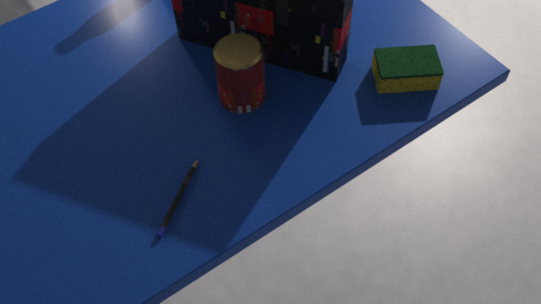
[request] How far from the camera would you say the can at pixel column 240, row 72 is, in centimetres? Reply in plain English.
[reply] From where the picture was taken, the can at pixel column 240, row 72 is about 86.9 centimetres away.
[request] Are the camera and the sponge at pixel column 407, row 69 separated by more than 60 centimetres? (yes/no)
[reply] yes
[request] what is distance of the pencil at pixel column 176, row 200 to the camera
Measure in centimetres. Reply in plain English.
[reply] The distance between the lens and the pencil at pixel column 176, row 200 is 85.3 centimetres.
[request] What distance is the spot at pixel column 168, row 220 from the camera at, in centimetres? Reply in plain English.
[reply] As far as I can tell, the spot at pixel column 168, row 220 is 83.7 centimetres from the camera.
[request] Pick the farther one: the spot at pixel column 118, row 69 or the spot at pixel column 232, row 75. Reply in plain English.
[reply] Of the spot at pixel column 118, row 69 and the spot at pixel column 232, row 75, the one sitting further away is the spot at pixel column 118, row 69.
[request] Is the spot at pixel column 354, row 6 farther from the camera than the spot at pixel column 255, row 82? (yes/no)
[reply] yes
